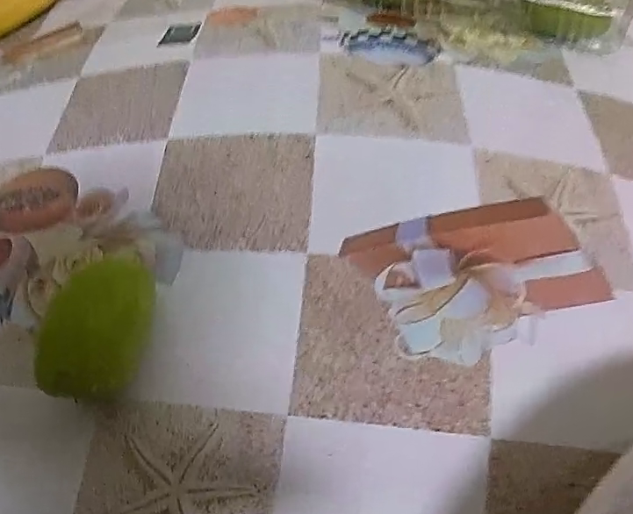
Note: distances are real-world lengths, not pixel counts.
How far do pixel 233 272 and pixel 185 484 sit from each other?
79 mm

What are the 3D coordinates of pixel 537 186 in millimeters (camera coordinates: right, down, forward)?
(94, -34, 215)

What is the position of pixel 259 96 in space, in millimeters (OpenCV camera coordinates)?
(-23, -78, 251)

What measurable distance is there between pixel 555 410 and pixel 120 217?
0.183 m

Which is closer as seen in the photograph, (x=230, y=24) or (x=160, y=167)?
(x=160, y=167)

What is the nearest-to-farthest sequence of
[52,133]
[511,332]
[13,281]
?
[511,332], [13,281], [52,133]

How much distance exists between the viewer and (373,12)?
0.957 feet

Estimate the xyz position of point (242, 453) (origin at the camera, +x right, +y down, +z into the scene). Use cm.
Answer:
(-2.2, 6.1, 16.0)

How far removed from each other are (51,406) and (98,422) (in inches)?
0.85

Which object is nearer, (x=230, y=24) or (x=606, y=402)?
(x=606, y=402)

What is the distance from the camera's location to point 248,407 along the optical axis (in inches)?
6.63

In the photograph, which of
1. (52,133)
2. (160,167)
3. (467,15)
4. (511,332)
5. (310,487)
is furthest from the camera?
(467,15)

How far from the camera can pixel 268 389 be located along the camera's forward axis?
0.171 m

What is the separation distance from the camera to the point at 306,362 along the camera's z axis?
17.6 centimetres

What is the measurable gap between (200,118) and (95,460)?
16.1 cm

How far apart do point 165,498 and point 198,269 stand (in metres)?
0.085

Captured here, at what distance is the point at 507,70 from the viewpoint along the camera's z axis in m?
0.259

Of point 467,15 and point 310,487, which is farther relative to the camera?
point 467,15

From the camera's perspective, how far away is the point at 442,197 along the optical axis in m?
0.211

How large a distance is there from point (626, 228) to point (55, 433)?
24.1 centimetres

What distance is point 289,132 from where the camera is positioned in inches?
9.25

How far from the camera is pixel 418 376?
0.172 meters

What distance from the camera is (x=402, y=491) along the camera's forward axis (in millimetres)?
151
